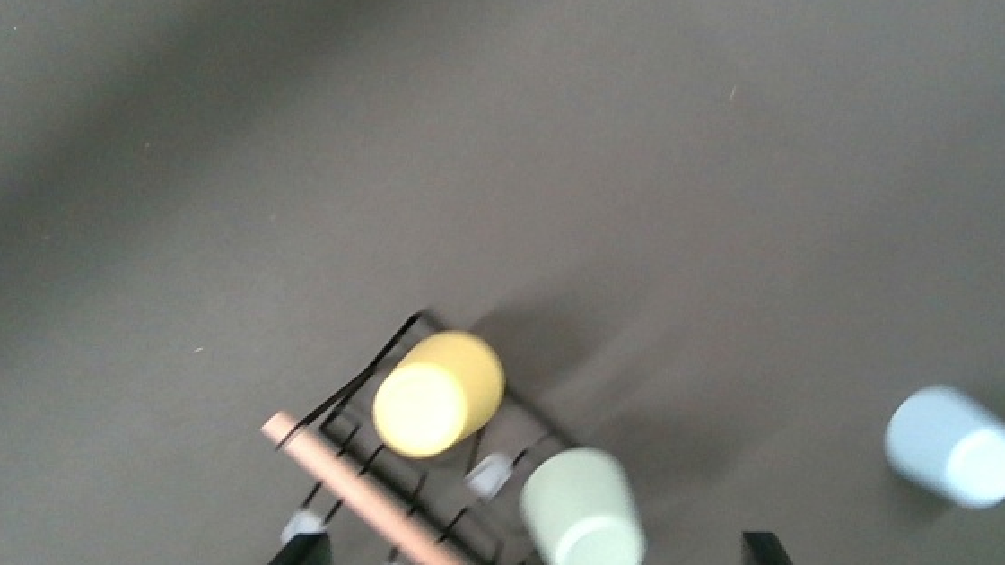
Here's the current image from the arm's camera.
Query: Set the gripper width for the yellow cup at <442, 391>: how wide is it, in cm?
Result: 6.2cm
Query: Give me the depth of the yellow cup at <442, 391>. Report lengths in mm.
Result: 414mm
